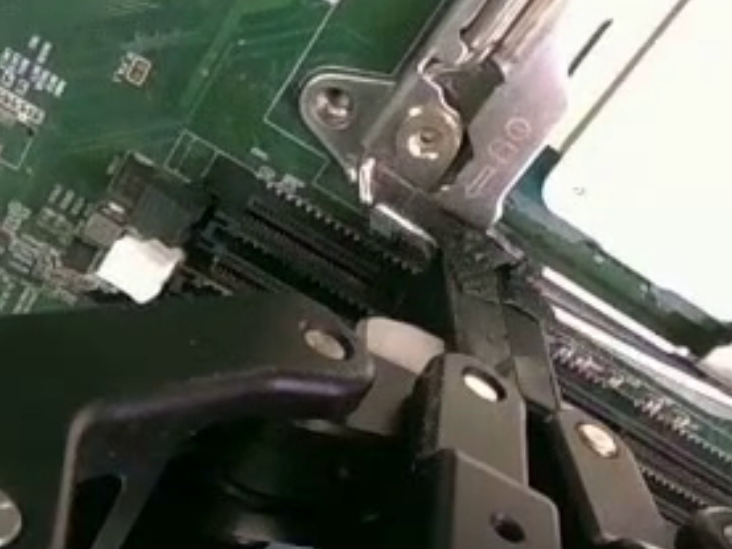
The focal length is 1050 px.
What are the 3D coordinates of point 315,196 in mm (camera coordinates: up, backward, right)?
(11, -156, -7)

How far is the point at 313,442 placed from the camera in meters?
0.11

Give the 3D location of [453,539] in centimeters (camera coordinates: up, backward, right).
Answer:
(-2.2, -8.5, 0.7)

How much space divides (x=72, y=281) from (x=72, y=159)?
21mm

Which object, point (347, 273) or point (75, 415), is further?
point (347, 273)

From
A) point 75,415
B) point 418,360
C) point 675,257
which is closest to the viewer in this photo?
point 75,415

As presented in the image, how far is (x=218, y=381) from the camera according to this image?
0.318 ft

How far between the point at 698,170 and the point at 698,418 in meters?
0.05

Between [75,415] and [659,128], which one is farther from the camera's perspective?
[659,128]

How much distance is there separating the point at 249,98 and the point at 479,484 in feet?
0.24

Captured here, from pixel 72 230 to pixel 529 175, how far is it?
0.227 feet

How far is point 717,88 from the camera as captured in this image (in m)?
0.14

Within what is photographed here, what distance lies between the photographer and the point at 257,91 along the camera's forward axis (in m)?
0.15

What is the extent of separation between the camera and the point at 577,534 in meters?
0.10

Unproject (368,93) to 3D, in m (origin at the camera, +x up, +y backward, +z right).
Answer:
(0.024, -0.146, 0.000)

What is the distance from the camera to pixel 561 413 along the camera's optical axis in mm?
125

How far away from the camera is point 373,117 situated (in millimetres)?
147

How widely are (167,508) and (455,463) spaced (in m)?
0.03

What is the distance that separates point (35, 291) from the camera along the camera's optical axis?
0.17 m

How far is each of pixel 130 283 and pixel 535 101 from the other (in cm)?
6.0

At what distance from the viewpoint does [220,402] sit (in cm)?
9.7

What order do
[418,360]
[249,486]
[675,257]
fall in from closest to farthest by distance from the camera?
[249,486], [418,360], [675,257]

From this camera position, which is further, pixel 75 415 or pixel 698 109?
pixel 698 109
